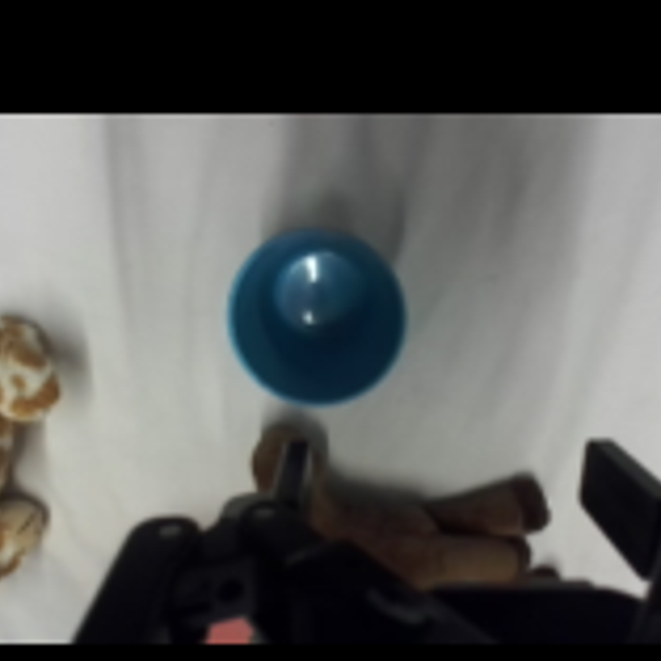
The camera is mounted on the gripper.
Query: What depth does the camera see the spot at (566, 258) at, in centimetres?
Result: Somewhere near 29.8 cm.
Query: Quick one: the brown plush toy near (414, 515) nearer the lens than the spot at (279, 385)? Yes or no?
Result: No
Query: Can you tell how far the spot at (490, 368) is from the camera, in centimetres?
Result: Estimated at 31.1 cm.
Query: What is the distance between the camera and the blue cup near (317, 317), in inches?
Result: Roughly 11.6 in.
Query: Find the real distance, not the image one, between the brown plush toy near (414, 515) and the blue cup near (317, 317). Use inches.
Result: About 5.3 in.
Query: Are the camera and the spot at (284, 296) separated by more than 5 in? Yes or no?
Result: Yes
